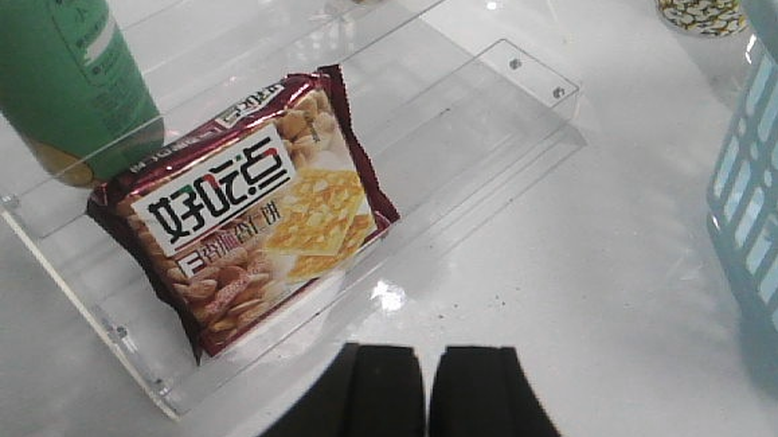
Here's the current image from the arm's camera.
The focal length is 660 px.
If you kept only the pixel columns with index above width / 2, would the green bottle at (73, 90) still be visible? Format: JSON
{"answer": "no"}
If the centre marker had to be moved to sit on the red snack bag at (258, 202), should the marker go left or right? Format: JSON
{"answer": "left"}
